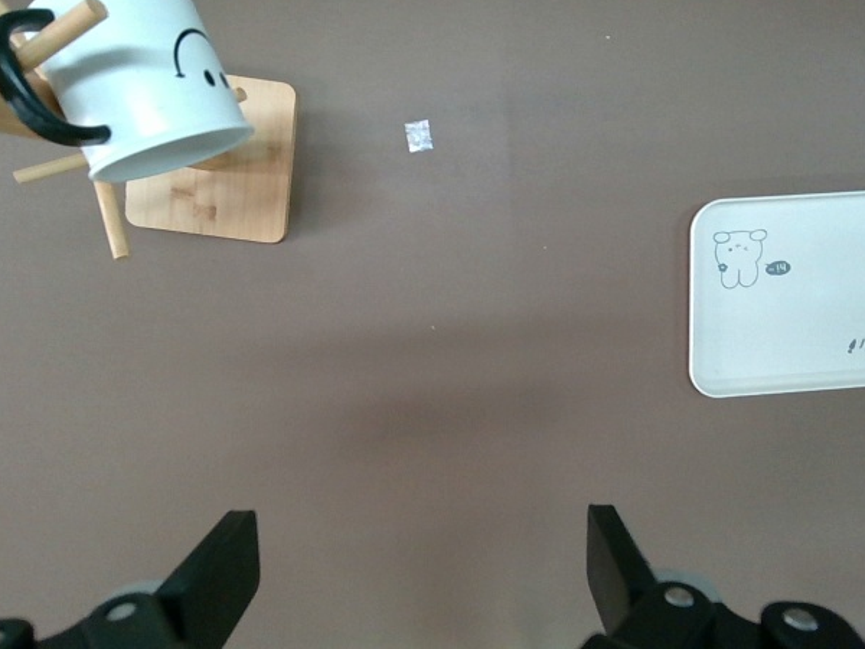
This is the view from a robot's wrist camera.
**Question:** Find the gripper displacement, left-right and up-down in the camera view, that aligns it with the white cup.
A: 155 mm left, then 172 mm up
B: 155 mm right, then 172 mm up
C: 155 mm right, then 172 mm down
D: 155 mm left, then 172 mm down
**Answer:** A

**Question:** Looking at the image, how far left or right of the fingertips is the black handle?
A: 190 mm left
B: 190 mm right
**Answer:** A

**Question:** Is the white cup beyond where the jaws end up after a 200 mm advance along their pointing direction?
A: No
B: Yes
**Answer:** A

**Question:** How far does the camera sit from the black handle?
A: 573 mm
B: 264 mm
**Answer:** B

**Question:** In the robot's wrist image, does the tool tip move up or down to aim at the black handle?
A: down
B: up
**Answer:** B

